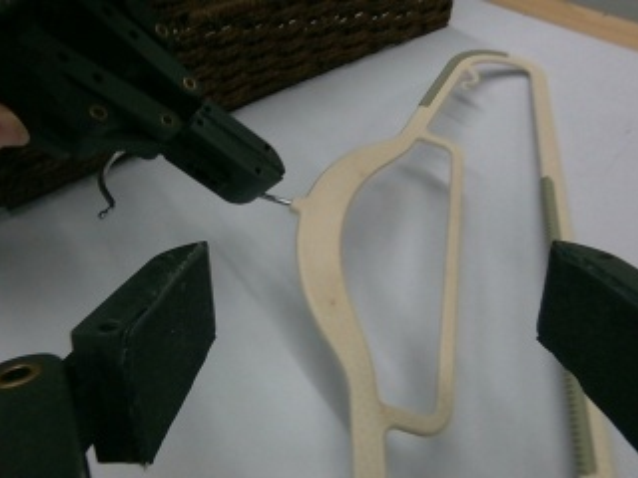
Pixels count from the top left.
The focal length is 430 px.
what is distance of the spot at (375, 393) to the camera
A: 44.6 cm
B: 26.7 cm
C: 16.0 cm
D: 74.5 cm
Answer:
C
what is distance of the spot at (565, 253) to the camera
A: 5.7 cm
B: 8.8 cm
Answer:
B
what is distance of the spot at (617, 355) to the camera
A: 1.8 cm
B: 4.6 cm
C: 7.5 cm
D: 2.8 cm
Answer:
C
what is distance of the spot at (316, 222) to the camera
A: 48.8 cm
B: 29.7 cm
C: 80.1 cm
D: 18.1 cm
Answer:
D
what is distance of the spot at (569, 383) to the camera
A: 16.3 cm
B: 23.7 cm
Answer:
A
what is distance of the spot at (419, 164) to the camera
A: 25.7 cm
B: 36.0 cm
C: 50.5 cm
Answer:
A
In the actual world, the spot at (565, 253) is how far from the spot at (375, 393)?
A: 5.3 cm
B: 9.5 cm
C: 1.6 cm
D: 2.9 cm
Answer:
B
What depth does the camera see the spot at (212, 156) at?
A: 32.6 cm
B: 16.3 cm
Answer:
B
